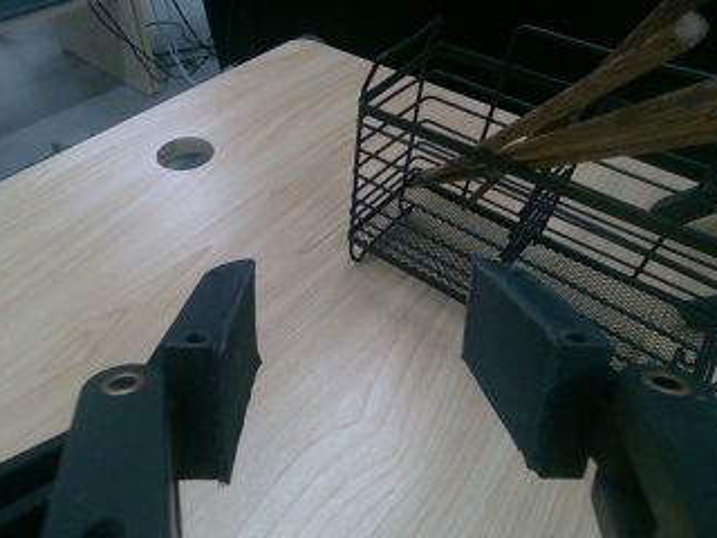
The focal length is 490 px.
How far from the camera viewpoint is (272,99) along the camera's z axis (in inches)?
18.93

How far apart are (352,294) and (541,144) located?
6.37 inches

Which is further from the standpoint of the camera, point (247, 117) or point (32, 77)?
point (32, 77)

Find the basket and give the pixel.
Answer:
(554,225)

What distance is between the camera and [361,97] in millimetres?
244

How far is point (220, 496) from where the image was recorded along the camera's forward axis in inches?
9.04

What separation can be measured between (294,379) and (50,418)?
134 millimetres

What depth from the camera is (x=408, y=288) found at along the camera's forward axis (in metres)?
0.329

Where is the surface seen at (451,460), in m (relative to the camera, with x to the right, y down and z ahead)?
(0.047, 0.098, 0.254)

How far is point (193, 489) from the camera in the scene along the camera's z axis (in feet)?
0.756

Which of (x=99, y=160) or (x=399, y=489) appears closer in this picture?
(x=399, y=489)

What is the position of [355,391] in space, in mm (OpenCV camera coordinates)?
(-3, 69, 275)

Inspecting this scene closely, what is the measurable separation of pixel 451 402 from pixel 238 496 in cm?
12.3

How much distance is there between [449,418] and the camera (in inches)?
10.60

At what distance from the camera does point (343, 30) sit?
1477 millimetres

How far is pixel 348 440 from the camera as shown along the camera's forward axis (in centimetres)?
25.5

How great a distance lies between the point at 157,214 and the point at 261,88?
0.204m
